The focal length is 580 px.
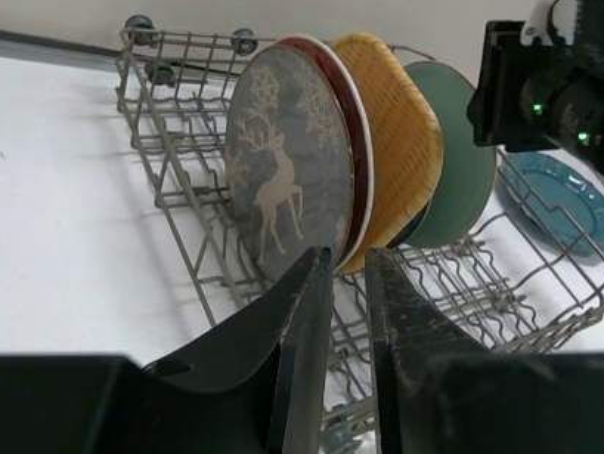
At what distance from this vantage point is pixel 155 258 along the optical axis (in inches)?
20.92

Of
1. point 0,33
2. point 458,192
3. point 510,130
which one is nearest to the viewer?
point 510,130

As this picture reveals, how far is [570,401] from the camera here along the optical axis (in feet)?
0.10

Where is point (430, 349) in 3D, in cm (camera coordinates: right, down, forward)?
(1.8, 1.7, 8.1)

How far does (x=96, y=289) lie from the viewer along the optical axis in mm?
492

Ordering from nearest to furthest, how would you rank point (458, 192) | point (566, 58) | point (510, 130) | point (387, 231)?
1. point (566, 58)
2. point (510, 130)
3. point (387, 231)
4. point (458, 192)

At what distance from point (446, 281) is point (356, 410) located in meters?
0.27

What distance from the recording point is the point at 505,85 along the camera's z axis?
1.322ft

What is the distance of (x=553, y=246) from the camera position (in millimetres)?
750

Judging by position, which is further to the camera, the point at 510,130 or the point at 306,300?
the point at 510,130

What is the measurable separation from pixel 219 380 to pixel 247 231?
19.35 inches

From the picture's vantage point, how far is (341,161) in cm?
42.9

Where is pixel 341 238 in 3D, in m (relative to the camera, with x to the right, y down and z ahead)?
(0.032, 0.009, 0.446)

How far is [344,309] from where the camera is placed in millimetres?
561

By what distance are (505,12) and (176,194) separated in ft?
1.83

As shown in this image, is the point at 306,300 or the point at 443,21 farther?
the point at 443,21

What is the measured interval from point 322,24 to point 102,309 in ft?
1.54

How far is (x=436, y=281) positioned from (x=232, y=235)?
22.5 cm

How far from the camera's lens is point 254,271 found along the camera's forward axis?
554 mm

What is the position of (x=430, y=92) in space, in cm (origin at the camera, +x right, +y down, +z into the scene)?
(12.4, -13.0, 54.1)

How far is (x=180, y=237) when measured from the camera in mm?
558

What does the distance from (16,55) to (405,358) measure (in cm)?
68.8

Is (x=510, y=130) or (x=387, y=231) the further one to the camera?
(x=387, y=231)
